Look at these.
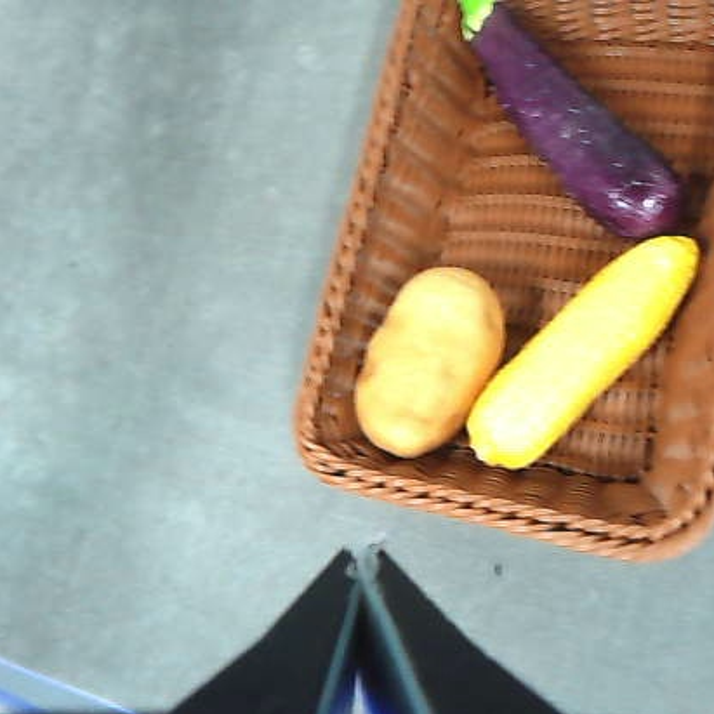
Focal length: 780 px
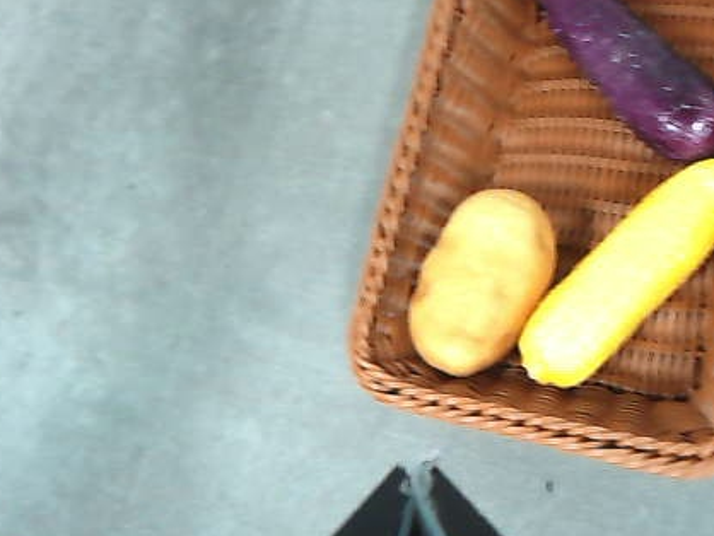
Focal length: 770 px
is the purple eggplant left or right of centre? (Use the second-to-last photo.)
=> Right
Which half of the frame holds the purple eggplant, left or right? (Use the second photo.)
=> Right
